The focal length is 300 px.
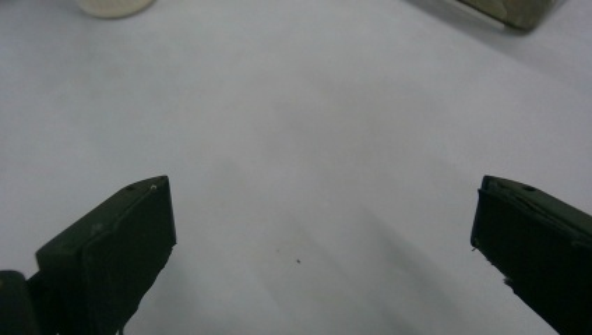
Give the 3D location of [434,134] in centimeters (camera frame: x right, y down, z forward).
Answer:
(7.0, -1.6, 15.1)

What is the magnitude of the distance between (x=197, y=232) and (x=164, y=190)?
0.057 meters

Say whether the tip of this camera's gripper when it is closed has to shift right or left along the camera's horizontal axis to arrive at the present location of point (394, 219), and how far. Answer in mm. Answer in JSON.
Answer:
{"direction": "right", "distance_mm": 34}

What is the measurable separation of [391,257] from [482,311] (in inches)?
1.48

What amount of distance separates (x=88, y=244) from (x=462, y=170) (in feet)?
0.478

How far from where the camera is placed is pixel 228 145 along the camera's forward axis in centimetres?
15.2

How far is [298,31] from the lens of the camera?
0.621ft

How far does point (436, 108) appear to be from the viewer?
6.25 inches

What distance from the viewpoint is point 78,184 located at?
0.473 ft

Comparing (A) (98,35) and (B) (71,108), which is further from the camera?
(A) (98,35)

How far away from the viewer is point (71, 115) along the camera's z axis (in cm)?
16.4

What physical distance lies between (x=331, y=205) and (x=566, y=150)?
0.118m

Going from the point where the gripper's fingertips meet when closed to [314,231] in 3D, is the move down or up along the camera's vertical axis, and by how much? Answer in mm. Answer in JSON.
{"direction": "down", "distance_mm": 21}

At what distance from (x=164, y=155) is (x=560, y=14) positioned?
0.823 ft

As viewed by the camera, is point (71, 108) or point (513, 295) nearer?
point (513, 295)

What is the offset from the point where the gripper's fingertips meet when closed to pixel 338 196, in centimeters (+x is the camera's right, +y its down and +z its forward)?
(1.1, 0.7, 2.6)

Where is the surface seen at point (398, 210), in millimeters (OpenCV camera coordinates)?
(46, 19, 134)

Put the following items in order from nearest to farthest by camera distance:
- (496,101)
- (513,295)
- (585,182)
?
1. (513,295)
2. (585,182)
3. (496,101)

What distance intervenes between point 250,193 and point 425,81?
0.113m

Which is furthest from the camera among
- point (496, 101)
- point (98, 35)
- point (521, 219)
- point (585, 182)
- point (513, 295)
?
point (98, 35)

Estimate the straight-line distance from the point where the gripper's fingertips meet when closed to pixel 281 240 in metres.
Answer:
0.034

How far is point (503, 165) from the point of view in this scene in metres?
0.143

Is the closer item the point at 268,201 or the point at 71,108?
the point at 268,201

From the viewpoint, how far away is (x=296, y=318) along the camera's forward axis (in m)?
0.116

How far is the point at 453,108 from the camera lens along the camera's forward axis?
0.520 ft

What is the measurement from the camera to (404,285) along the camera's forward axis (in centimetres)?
12.0

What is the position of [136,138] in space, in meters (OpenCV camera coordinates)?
(-0.082, -0.014, 0.155)
